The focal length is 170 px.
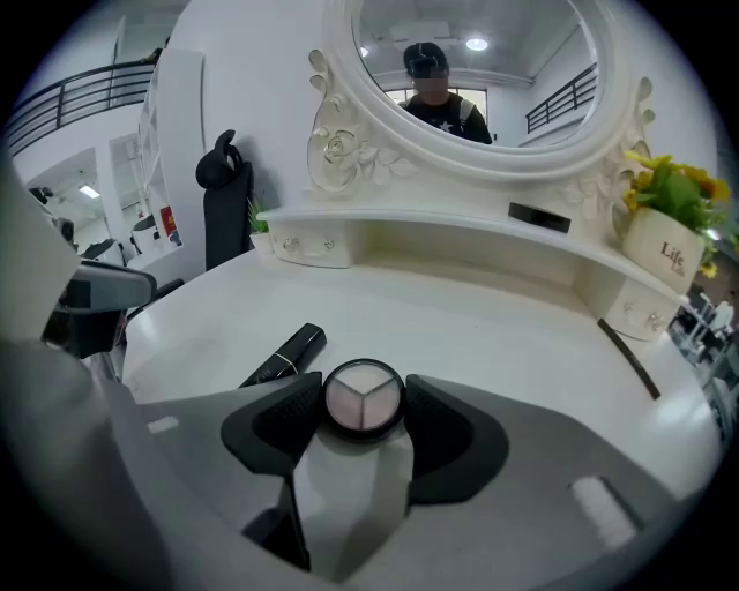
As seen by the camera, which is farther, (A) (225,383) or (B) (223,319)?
(B) (223,319)

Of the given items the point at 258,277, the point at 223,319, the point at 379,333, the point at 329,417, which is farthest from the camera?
the point at 258,277

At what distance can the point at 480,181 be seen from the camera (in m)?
0.205

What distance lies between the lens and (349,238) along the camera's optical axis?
0.244m

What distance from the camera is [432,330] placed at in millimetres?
153

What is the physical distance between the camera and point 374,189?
0.285m

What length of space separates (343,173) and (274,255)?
214 mm

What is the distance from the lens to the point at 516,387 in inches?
3.80

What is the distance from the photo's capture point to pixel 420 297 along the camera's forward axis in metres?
0.198

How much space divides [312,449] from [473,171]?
342 mm

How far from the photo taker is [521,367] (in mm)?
109

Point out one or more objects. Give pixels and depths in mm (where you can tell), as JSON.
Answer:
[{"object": "thin gold band", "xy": [283, 357]}, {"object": "ornate white oval mirror", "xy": [473, 69]}, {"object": "thin dark pencil", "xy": [629, 358]}, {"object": "white dressing table", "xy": [486, 323], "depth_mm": 154}]

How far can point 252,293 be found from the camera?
0.720 feet

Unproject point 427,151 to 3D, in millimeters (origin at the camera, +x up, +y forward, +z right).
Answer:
(206, 209, 90)

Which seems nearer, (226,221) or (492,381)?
(492,381)

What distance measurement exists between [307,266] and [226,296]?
0.135 m

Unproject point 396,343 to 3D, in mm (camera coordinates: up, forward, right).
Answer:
(-44, 144, 25)

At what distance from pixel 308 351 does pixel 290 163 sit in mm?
540
